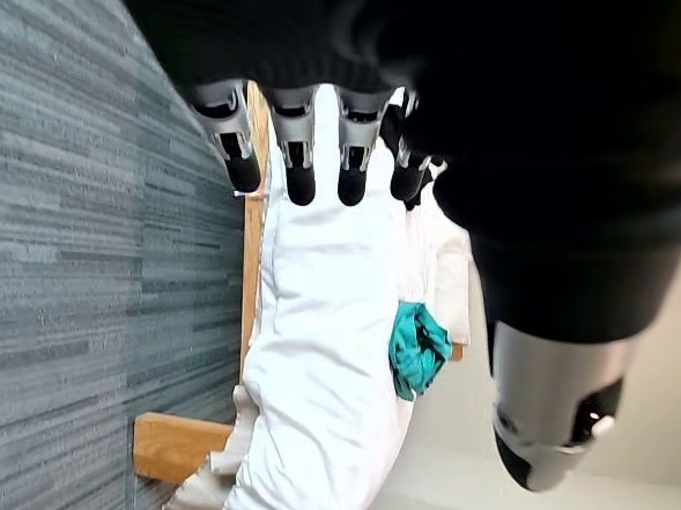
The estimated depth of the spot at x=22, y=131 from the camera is 65.2 centimeters.
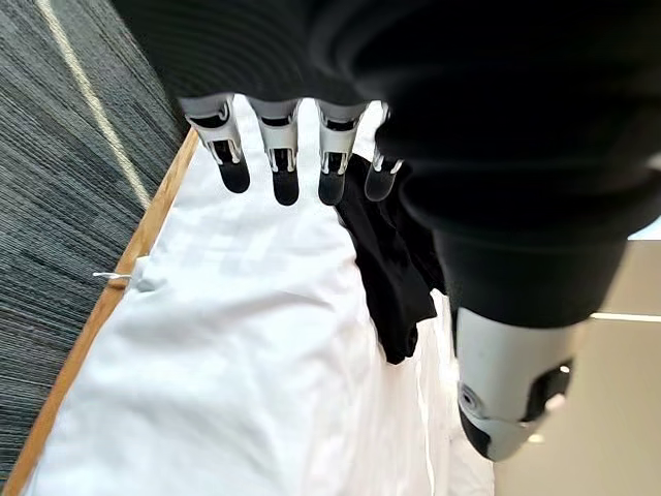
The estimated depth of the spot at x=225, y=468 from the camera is 23.8 centimeters.
